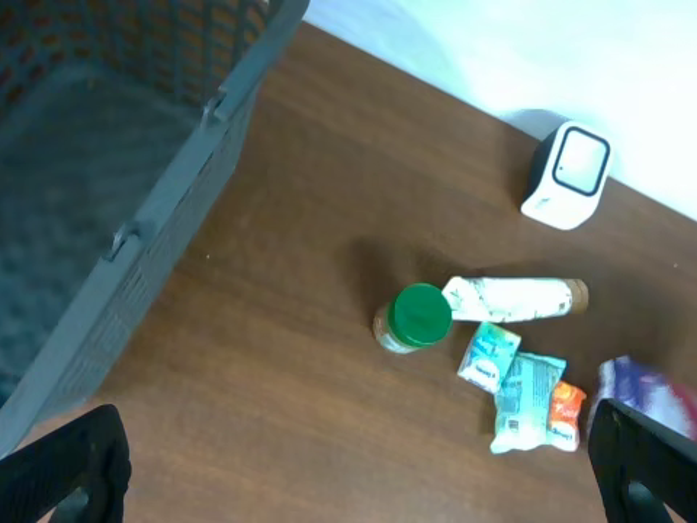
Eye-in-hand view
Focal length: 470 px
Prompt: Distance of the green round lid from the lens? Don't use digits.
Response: Twenty inches.

